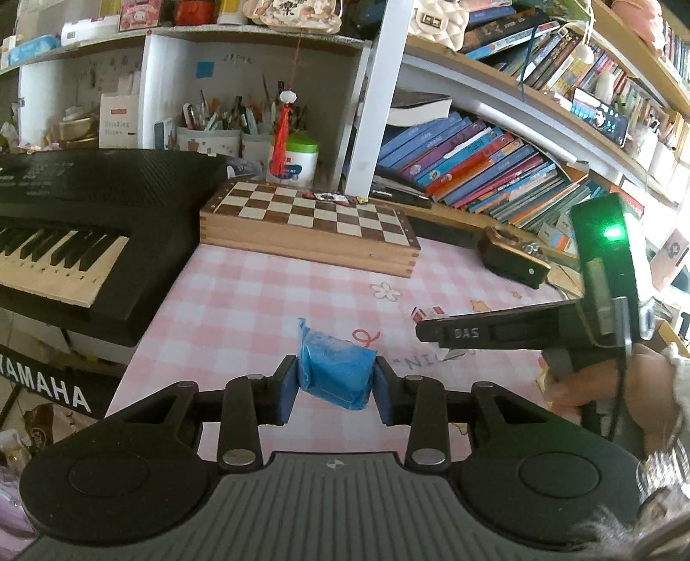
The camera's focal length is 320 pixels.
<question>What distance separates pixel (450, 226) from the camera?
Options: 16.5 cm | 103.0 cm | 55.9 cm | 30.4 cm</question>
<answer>55.9 cm</answer>
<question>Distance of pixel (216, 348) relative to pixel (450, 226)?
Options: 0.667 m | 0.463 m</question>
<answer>0.463 m</answer>
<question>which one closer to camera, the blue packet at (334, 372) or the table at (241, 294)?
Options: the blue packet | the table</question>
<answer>the blue packet</answer>
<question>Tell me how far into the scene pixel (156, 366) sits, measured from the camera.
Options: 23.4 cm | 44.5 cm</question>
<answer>23.4 cm</answer>
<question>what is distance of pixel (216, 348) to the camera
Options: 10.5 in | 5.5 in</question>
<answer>10.5 in</answer>
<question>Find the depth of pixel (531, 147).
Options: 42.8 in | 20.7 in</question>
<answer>20.7 in</answer>
